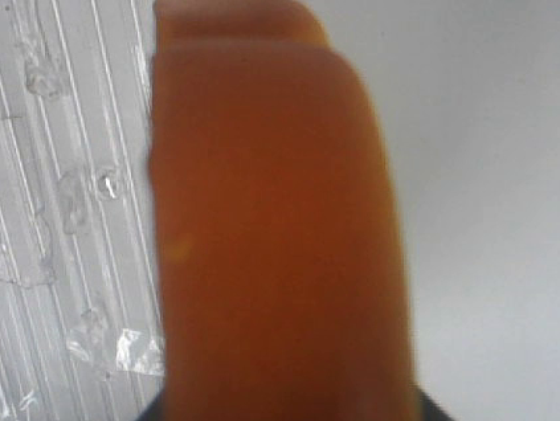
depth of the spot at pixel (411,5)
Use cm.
About 16.6 centimeters.

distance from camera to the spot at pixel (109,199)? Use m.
Around 0.200 meters.

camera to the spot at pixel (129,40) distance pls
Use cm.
Roughly 18.2 centimeters from the viewpoint.

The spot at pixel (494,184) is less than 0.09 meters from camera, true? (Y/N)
N.

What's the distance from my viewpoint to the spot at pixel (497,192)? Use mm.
The camera is 178 millimeters from the spot at pixel (497,192).

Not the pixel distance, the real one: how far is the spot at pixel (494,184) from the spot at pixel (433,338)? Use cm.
Looks like 5.0 centimeters.

